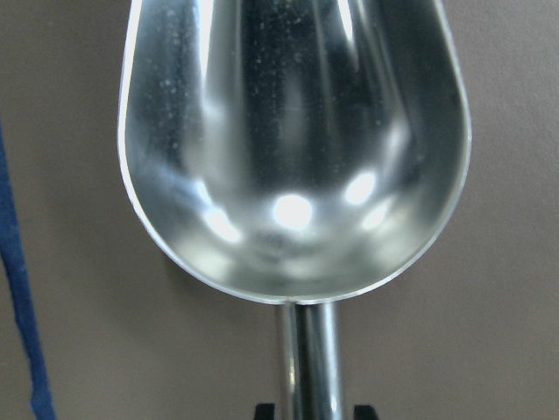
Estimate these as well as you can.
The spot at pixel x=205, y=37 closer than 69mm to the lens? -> No.
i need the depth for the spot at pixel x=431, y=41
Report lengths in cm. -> The depth is 13.2cm.
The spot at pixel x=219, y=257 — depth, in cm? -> Roughly 12.0cm from the viewpoint.
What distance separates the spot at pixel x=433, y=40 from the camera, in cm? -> Its depth is about 13.2cm.
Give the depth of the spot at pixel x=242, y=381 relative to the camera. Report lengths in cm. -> Estimated at 16.6cm.
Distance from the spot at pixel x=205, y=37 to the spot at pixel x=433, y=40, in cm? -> Roughly 7.4cm.
